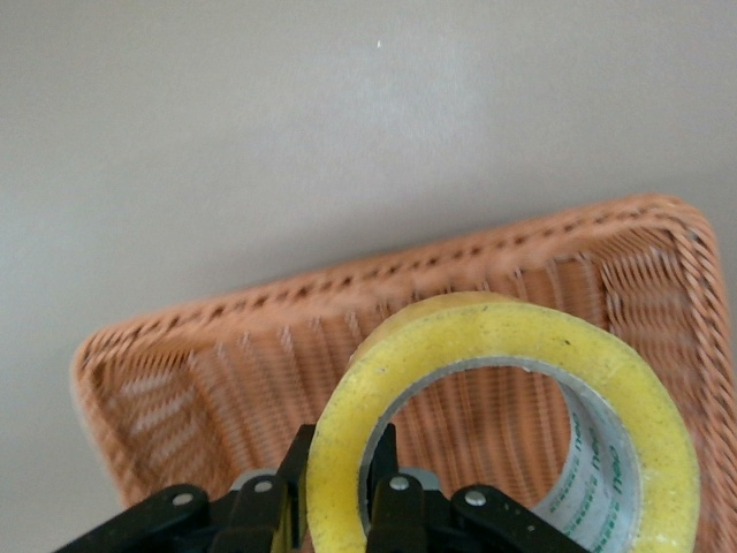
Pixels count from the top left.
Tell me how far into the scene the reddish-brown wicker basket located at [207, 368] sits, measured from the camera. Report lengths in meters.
0.297 m or so.
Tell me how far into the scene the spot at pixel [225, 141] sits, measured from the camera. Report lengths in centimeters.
The depth is 27.2 cm.
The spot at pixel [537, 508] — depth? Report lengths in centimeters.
I'd say 16.8 cm.
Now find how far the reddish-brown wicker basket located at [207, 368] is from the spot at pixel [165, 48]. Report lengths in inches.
Around 7.8 in, point to point.
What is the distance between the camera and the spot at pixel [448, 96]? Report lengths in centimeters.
26.0 cm or so.
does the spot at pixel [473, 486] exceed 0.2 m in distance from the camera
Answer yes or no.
no
